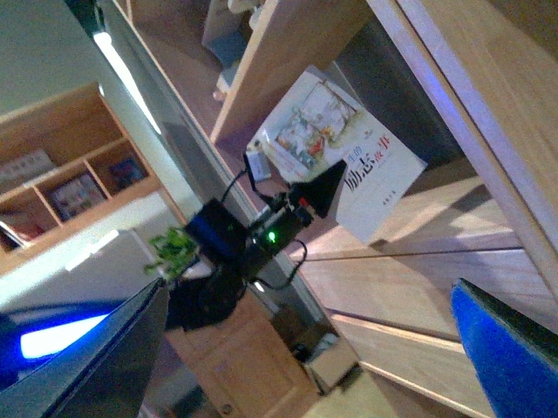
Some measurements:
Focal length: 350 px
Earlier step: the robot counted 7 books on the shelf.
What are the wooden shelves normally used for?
They are used for storing and displaying things.

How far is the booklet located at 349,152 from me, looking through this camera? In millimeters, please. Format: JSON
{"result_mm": 460}

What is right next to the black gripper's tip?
A white book with a picture on its cover

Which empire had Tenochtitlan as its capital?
The Aztec Empire

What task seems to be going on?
A robot seems to be putting a book on a shelf or taking it off.

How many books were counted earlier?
The robot counted 7 books earlier.

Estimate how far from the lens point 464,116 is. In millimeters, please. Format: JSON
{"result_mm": 286}

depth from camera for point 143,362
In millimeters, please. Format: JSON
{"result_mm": 85}

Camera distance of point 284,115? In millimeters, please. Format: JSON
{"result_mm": 467}

